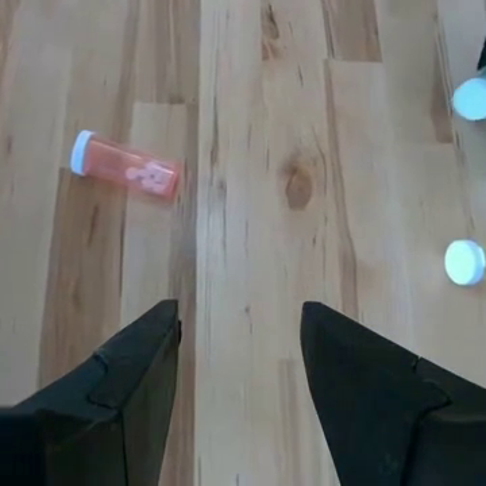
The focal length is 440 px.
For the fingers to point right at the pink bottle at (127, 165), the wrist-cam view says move up.
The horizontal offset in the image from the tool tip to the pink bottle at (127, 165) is 0.060 m to the left.
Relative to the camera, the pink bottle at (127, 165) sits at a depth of 0.266 m.
